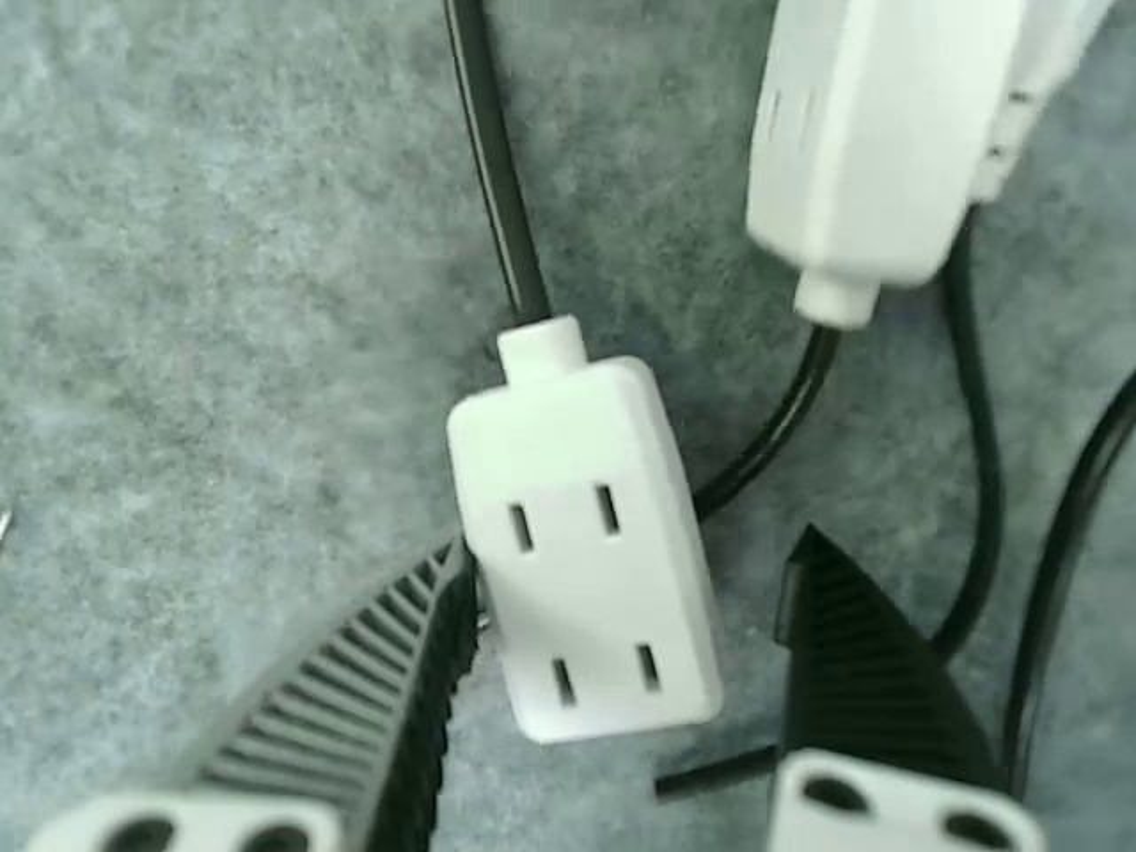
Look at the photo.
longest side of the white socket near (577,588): 0.052m
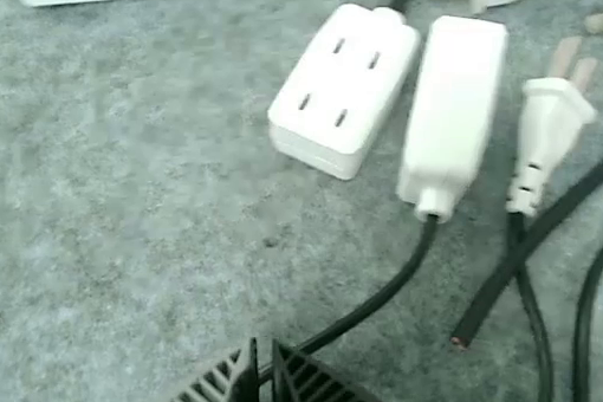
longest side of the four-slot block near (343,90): 0.049m
